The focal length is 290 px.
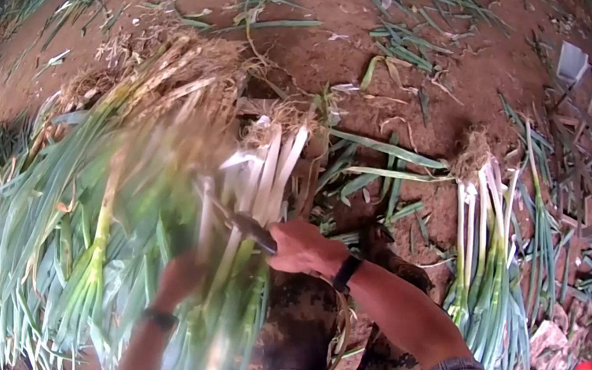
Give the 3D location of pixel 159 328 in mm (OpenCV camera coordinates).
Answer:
(-211, 242, 389)

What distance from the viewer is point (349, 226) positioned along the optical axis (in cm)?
91.8

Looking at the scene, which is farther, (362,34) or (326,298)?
(362,34)

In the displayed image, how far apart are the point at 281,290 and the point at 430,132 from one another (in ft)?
2.756

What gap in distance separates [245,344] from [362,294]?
0.291m

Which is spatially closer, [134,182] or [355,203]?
[134,182]

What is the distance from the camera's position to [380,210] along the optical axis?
36.25 inches

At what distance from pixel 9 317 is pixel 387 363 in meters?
0.888

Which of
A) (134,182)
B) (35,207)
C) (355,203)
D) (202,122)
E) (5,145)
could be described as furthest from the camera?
(5,145)

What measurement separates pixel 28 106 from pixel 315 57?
195.7 centimetres

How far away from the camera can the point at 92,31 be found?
1487 mm

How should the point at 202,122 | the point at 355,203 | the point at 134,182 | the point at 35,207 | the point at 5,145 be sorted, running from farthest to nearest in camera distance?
the point at 5,145 → the point at 355,203 → the point at 202,122 → the point at 134,182 → the point at 35,207

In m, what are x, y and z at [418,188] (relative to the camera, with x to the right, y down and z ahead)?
(0.435, 0.012, 0.943)

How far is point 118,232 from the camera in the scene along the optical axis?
21.16 inches

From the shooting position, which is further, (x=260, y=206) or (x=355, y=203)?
(x=355, y=203)

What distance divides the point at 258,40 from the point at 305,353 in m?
1.231

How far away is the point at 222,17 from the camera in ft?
4.186

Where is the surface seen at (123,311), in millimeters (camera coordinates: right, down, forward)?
(-370, 294, 514)

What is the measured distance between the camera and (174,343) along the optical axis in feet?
1.558

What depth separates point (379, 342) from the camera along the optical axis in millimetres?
421

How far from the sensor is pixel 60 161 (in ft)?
1.480

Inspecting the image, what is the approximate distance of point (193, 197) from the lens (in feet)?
1.971

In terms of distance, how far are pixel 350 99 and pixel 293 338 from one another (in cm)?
88.2
